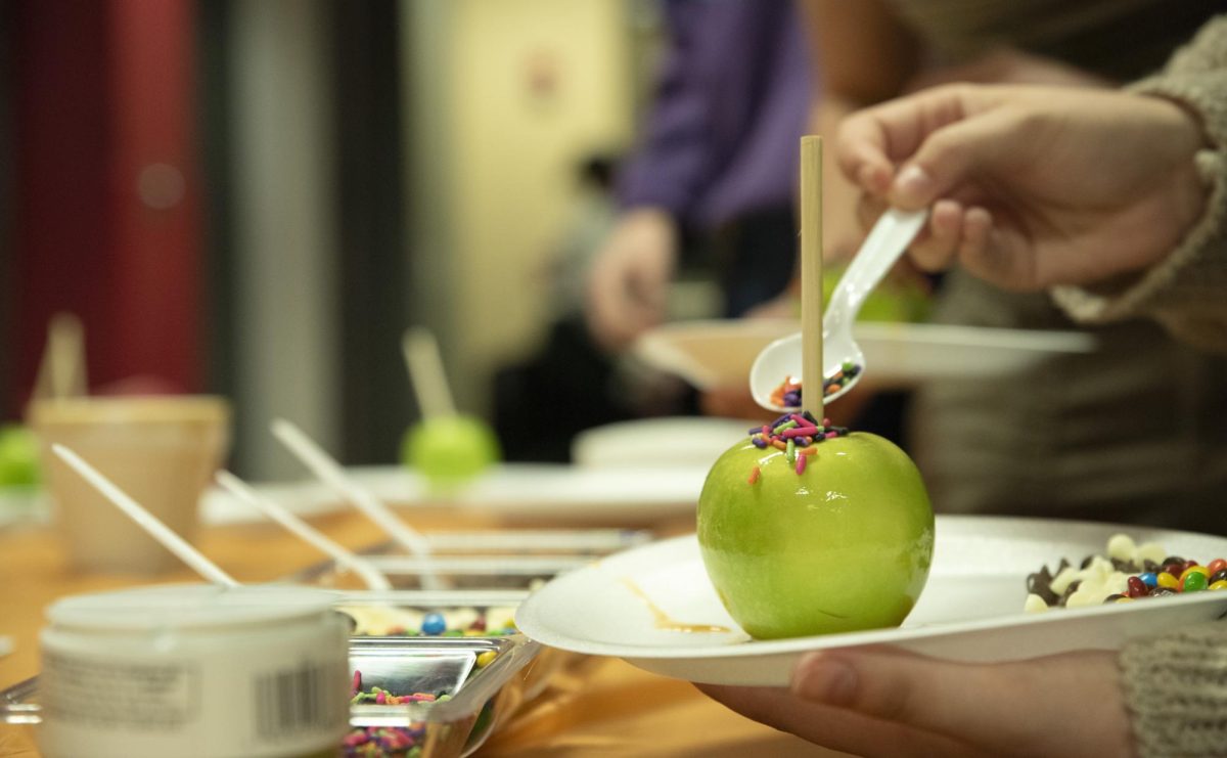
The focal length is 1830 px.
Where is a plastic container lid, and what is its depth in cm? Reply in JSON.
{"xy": [189, 606], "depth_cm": 54.5}
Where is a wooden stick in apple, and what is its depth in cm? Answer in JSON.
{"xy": [812, 275], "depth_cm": 63.8}
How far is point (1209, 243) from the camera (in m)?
0.830
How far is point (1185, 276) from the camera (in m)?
0.843
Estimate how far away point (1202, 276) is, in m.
0.841
